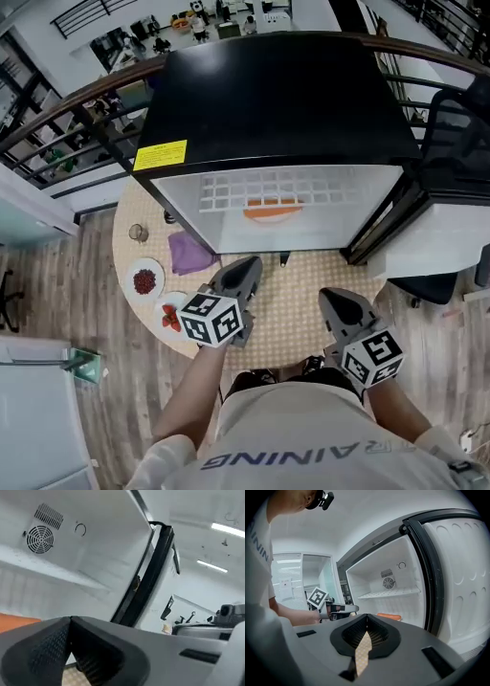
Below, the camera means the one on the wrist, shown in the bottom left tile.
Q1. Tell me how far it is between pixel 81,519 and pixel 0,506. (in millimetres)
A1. 236 millimetres.

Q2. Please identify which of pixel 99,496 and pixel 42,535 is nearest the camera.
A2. Pixel 99,496.

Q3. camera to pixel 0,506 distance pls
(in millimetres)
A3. 128 millimetres.

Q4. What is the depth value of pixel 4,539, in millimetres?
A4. 170 millimetres.

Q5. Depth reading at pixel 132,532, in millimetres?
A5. 320 millimetres.

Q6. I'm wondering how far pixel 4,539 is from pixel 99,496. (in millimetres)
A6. 239 millimetres.

